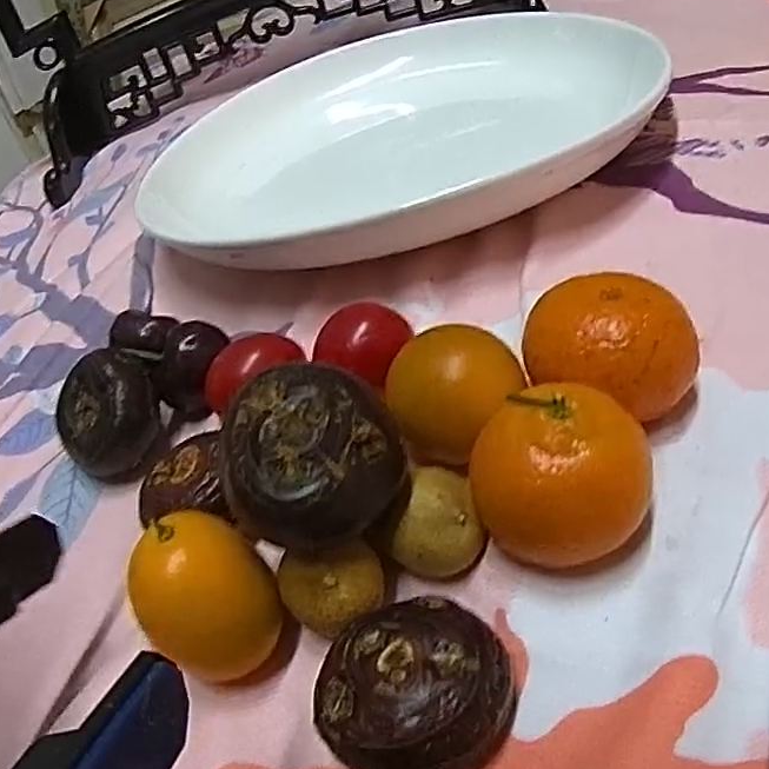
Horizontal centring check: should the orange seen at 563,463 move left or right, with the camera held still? left
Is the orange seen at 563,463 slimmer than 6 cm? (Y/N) Y
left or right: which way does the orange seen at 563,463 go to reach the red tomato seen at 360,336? left
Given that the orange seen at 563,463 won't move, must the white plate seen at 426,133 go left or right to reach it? right
